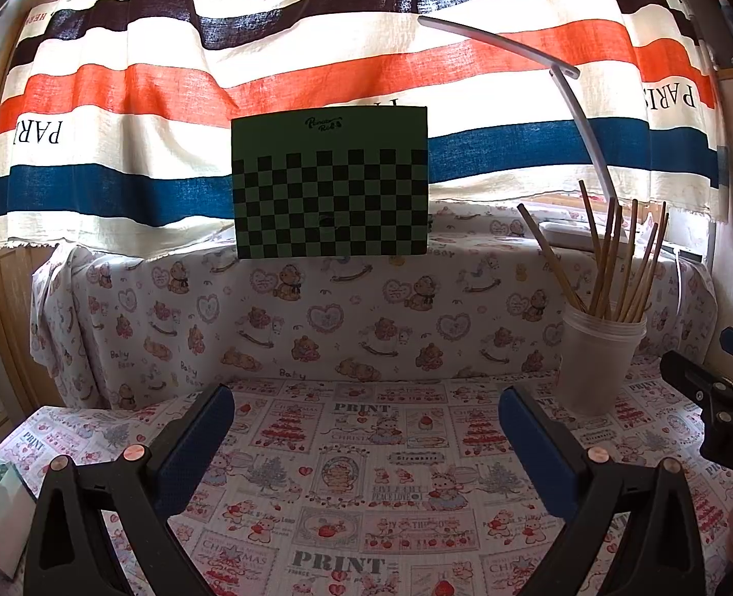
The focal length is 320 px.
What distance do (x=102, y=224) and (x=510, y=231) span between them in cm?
52.6

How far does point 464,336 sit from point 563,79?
35.2cm

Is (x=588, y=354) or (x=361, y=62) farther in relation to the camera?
(x=361, y=62)

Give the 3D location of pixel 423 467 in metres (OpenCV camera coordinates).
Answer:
(0.044, 0.131, 0.216)

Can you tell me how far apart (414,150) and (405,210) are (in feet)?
0.175

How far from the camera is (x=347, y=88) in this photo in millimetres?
339

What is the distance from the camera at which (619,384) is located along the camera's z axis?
0.233m

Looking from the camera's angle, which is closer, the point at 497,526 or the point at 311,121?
the point at 497,526

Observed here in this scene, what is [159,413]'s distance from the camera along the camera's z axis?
27.0 centimetres

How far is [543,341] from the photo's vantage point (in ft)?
1.071

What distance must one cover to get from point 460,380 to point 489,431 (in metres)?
0.091

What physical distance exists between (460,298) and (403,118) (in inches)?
7.22

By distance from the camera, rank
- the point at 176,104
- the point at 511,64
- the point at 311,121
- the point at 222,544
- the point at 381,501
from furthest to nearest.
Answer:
1. the point at 511,64
2. the point at 176,104
3. the point at 311,121
4. the point at 381,501
5. the point at 222,544

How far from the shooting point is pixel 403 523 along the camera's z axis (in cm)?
16.6

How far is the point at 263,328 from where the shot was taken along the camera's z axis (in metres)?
0.321

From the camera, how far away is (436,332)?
32.5 centimetres

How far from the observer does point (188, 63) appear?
23.6 centimetres

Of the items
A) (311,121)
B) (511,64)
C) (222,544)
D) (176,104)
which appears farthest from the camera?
(511,64)

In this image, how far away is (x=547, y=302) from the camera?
0.311 m

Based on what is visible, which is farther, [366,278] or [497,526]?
[366,278]

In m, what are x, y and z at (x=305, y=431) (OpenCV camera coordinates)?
(-0.054, 0.119, 0.260)

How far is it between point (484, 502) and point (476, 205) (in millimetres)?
350

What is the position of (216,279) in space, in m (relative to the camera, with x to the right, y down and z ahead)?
(-0.157, -0.019, 0.303)
